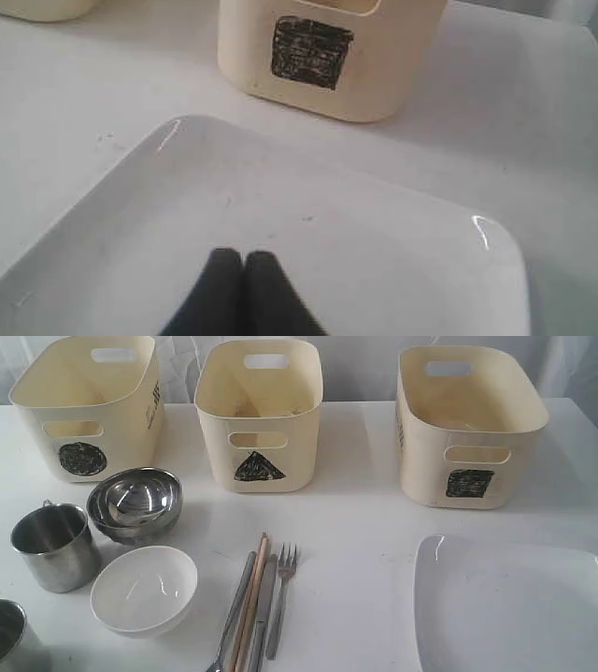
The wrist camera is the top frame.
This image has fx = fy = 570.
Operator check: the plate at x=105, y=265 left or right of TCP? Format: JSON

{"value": "left"}

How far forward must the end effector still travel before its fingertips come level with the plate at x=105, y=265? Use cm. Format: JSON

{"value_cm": 18}

